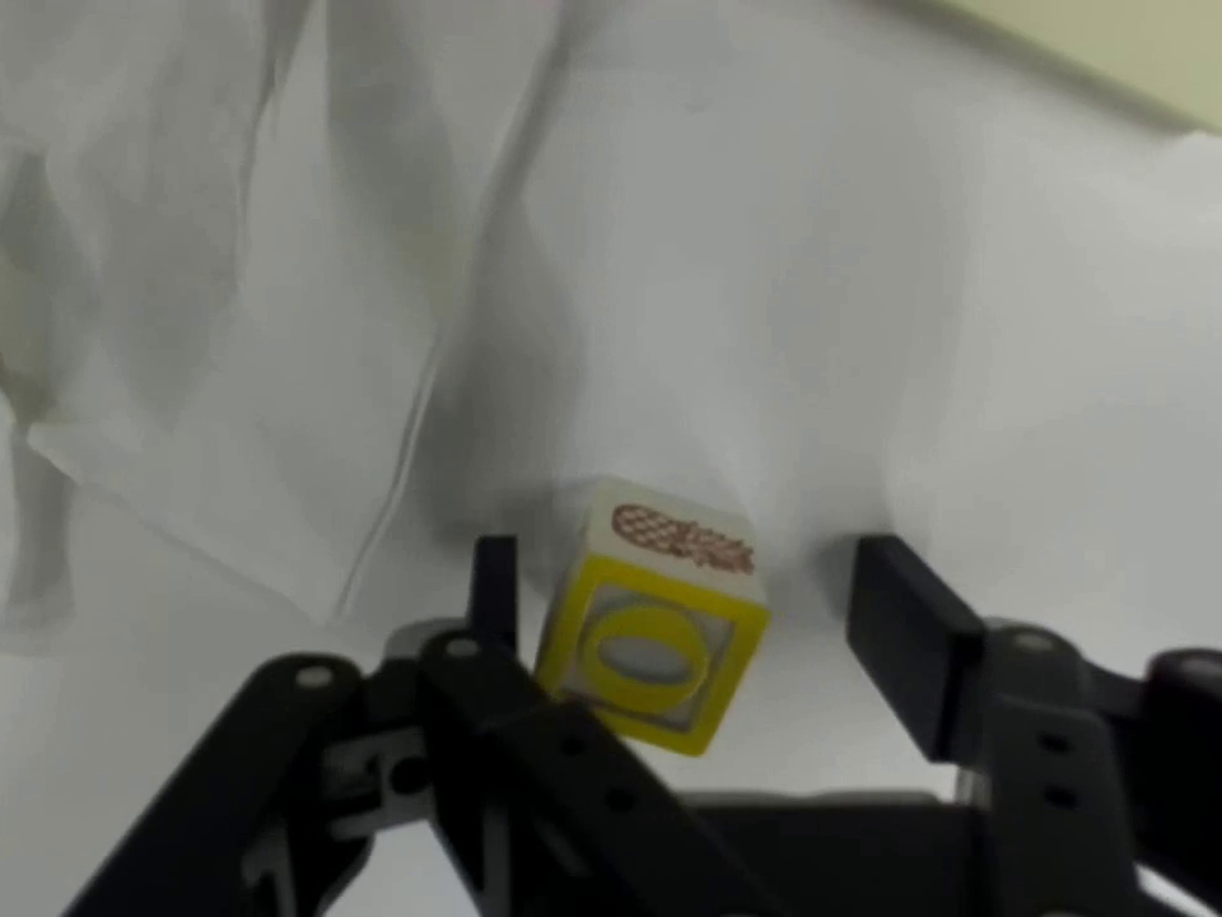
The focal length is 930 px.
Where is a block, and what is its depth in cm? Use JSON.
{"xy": [658, 615], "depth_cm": 14.3}
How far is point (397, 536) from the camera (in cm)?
17.7
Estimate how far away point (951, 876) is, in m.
0.086
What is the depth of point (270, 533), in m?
0.161
